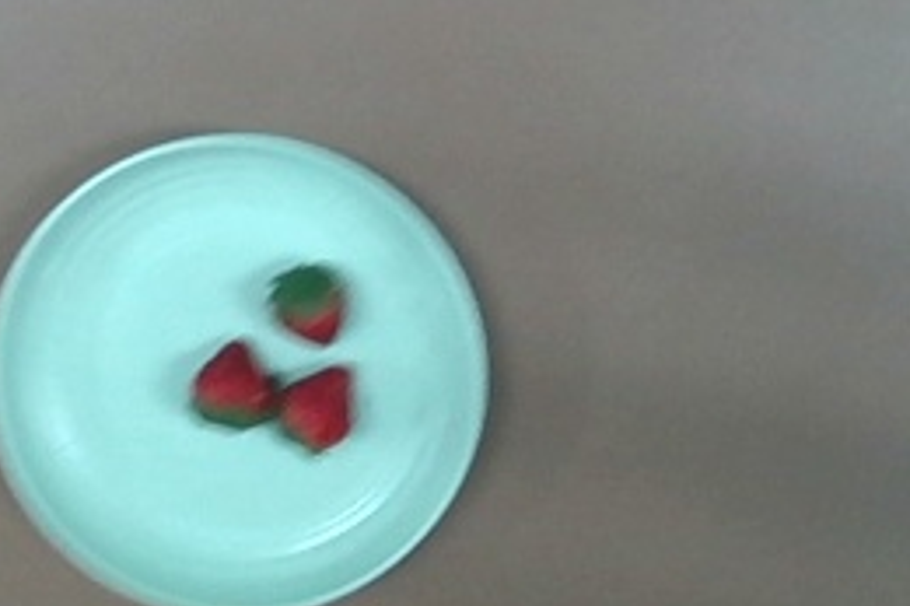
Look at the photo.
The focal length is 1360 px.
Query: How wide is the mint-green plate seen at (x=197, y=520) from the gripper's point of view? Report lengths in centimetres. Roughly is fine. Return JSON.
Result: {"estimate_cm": 20}
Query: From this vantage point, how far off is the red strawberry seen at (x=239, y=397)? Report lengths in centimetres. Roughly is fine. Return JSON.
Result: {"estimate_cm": 54}
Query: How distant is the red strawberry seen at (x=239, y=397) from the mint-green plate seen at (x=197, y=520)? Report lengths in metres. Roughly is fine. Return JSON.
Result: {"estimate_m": 0.07}
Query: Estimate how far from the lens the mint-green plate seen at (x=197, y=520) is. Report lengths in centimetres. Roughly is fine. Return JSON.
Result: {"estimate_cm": 57}
